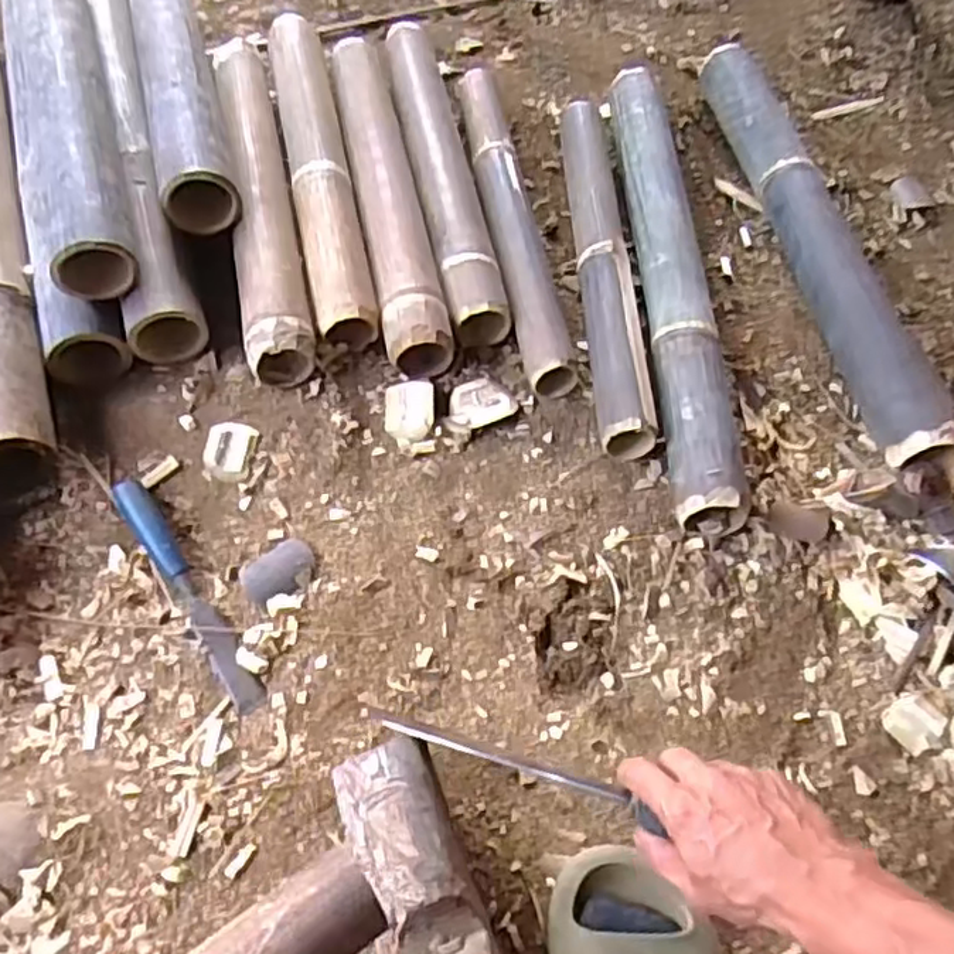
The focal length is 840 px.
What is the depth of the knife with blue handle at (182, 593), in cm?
69.6
